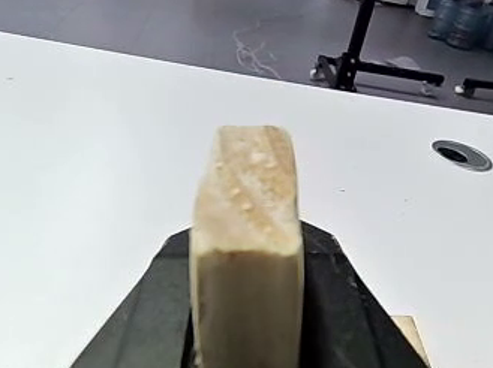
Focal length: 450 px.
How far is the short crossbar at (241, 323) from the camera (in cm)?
5.8
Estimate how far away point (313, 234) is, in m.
0.082
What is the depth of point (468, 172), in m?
0.417
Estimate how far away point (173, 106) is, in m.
0.417
